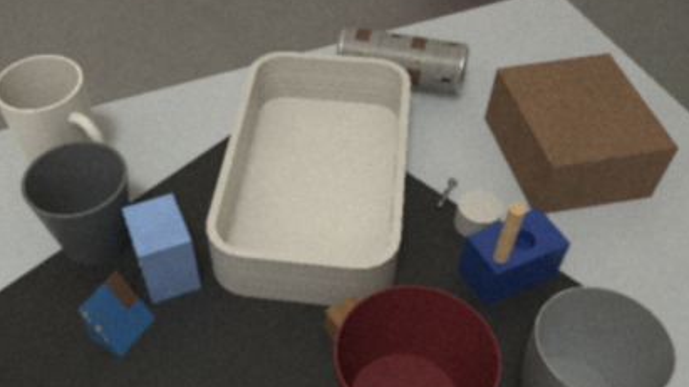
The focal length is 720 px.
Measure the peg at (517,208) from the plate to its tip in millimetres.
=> 59
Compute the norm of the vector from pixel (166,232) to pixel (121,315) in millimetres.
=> 77
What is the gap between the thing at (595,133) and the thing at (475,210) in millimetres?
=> 36
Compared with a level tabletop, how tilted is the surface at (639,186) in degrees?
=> 90
